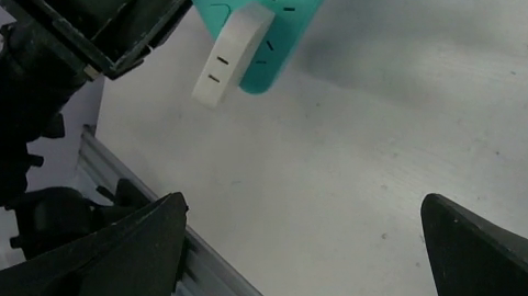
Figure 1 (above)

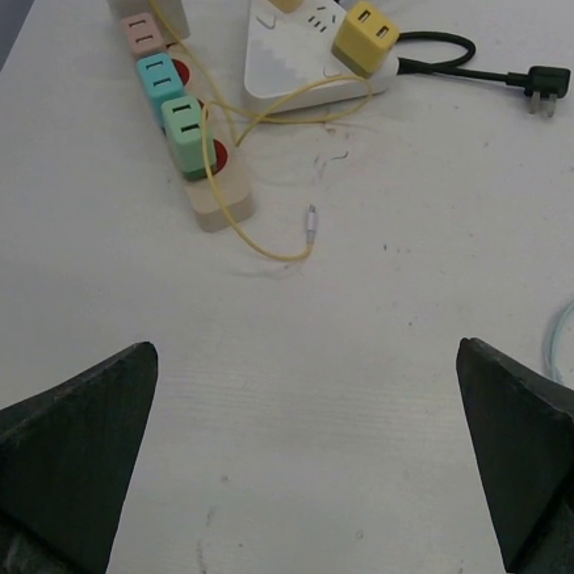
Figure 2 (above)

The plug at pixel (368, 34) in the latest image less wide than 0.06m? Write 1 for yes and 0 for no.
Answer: 1
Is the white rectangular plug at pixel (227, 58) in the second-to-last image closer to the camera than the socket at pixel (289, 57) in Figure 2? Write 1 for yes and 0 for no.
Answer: 1
